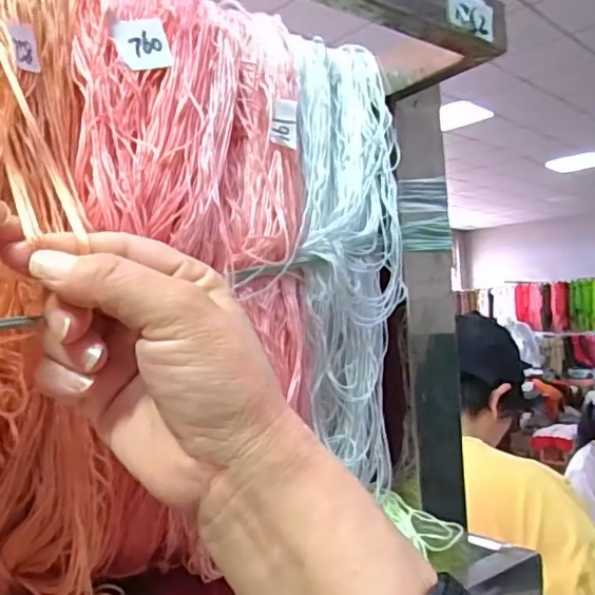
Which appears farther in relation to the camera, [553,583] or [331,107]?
[553,583]

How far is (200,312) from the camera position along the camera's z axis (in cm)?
19.6

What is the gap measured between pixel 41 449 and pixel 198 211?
12.6cm

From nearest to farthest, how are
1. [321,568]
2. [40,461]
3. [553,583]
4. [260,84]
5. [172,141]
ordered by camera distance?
[321,568] → [40,461] → [172,141] → [260,84] → [553,583]

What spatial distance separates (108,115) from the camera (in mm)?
275

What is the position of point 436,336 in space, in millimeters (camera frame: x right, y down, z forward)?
(92, 26, 408)

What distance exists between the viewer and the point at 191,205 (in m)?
0.291

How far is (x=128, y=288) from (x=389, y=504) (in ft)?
0.857

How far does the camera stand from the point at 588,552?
30.58 inches

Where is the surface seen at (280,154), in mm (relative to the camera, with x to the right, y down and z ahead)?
(-9, -78, 334)

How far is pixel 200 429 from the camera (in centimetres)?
19.4

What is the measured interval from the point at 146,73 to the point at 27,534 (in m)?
0.212

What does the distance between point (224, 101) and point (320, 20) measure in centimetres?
17.0

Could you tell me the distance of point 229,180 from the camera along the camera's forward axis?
317 mm

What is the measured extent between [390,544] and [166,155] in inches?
7.68

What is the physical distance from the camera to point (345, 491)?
0.660 feet

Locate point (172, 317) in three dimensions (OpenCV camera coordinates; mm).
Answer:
(-39, 6, 192)

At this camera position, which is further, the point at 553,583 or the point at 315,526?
the point at 553,583

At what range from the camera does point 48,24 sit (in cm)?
27.7

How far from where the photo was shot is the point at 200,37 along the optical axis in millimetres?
312

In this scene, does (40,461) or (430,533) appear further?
(430,533)

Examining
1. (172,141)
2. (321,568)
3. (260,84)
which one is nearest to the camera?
(321,568)

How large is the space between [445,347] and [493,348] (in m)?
0.570
